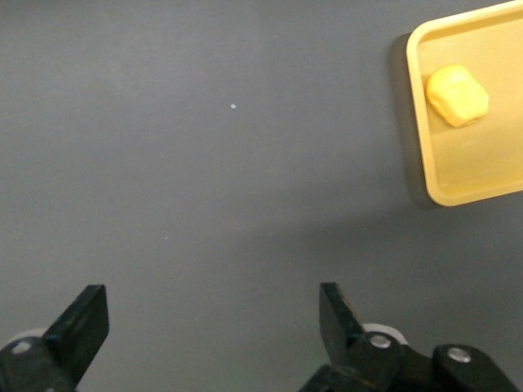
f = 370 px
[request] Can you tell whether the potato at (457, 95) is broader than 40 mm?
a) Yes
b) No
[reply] a) Yes
